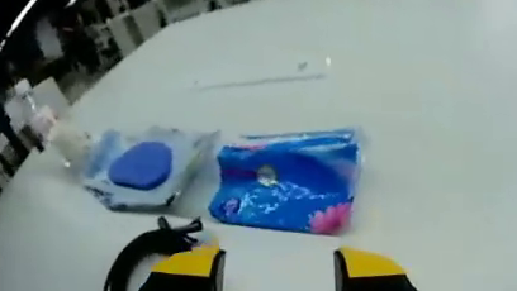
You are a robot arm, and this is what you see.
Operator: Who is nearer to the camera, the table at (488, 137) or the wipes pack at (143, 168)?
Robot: The table.
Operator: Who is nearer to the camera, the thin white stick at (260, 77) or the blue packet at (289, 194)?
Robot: The blue packet.
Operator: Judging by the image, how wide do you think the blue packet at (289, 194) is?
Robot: 8.2cm.
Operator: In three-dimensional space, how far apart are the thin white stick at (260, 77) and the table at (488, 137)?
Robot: 32.7cm.
